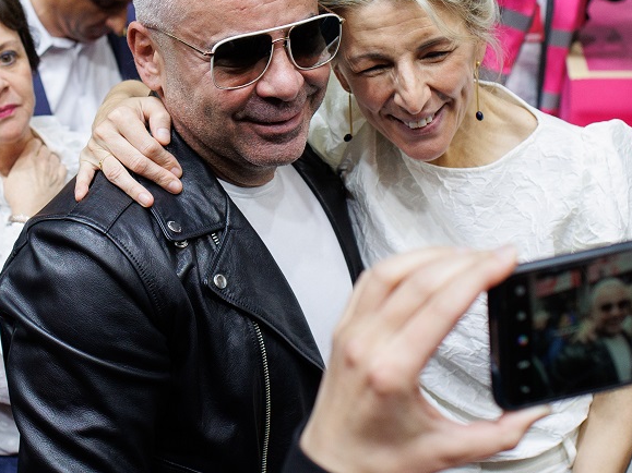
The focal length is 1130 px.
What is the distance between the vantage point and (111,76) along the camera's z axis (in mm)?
3243

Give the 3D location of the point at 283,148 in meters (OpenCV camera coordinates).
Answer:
(-0.04, -0.12, 1.58)

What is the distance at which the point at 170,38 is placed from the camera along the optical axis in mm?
1566

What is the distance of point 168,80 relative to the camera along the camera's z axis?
160 cm

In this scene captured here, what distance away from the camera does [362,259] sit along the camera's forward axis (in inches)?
70.3

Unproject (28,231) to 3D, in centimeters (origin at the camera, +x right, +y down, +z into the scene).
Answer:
(-36, -1, 149)

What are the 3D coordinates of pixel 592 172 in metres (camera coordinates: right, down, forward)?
(0.41, -0.10, 1.65)

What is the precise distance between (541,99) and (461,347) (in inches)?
101

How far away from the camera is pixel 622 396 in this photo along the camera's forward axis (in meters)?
1.65

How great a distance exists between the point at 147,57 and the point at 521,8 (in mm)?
2646

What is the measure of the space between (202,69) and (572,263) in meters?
0.77

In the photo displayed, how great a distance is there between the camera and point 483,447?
2.79ft

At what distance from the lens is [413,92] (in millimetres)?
1603

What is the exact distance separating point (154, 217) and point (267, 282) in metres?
0.17

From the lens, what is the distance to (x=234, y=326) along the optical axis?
1.48 meters

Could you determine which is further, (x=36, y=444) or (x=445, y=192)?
(x=445, y=192)

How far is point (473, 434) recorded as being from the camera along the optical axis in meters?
0.85

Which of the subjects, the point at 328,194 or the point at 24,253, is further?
the point at 328,194

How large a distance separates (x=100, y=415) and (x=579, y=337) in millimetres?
708

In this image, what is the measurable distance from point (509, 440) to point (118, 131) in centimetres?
89
